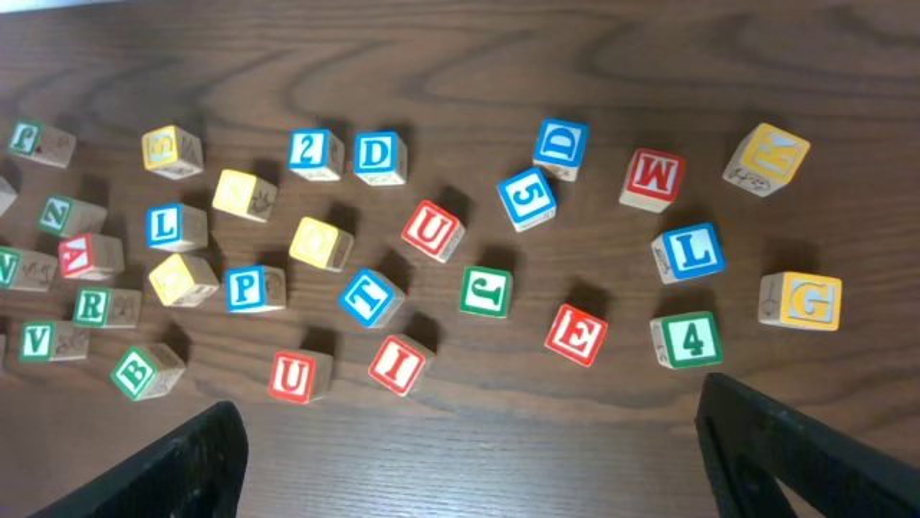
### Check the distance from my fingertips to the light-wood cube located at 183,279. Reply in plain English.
The distance from the fingertips to the light-wood cube located at 183,279 is 0.321 m.

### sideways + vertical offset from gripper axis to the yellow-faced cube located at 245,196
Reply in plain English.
The sideways and vertical offset from the gripper's axis to the yellow-faced cube located at 245,196 is 0.157 m left and 0.031 m down.

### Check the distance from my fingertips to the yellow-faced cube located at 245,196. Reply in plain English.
The distance from the fingertips to the yellow-faced cube located at 245,196 is 0.304 m.

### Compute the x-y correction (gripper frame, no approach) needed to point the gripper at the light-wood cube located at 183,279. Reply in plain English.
In the tool frame, pointing the fingers straight at the light-wood cube located at 183,279 calls for a shift of 0.203 m left and 0.087 m down.

